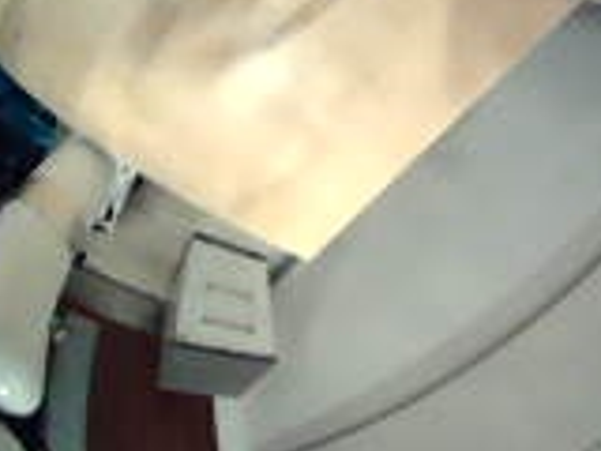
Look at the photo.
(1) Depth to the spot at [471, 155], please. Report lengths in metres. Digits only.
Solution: 0.790
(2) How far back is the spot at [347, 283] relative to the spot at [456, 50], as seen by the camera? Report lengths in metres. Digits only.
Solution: 0.811
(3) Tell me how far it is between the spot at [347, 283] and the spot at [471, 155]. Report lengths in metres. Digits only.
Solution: 0.654
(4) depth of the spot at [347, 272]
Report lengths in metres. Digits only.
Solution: 1.090
